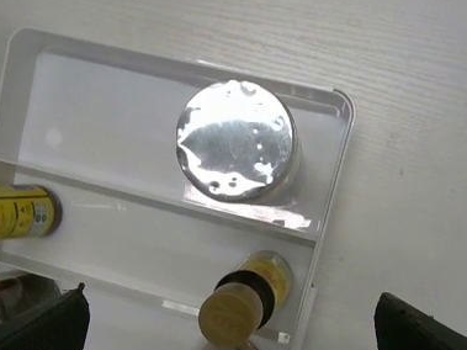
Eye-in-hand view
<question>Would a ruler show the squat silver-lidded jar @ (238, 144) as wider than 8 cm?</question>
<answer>no</answer>
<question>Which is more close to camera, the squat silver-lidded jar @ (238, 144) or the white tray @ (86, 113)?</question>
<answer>the squat silver-lidded jar</answer>
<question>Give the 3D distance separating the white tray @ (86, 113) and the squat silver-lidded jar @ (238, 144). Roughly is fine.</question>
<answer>22 cm</answer>
